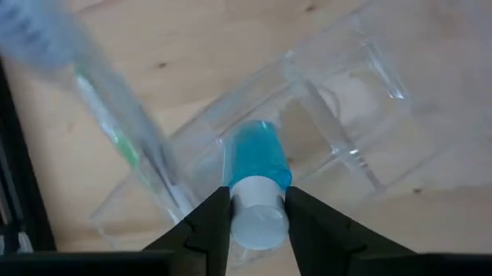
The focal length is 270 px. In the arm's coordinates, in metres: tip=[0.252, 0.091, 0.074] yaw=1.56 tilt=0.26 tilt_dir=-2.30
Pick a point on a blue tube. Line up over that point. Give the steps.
Blue tube: pixel (257, 166)
Going straight down, the gripper lands at: (257, 195)
Gap right in the image ~ 0.000 m
Gap up in the image ~ 0.011 m
Image right, in the arm's axes = (cos(yaw), sin(yaw)) = (cos(1.56), sin(1.56)) = (0.011, 1.000)
Image up, in the arm's axes = (-sin(yaw), cos(yaw)) = (-1.000, 0.011)
Move = gap right * image right + gap up * image up = 0.000 * (0.011, 1.000) + 0.011 * (-1.000, 0.011) = (-0.011, 0.000) m
Goal = tip + move = (0.252, 0.091) + (-0.011, 0.000) = (0.241, 0.091) m
Length of the move = sqrt((-0.011)**2 + 0.000**2) = 0.011 m
Already lined up (within 0.02 m)? 0.011 < 0.02, so yes
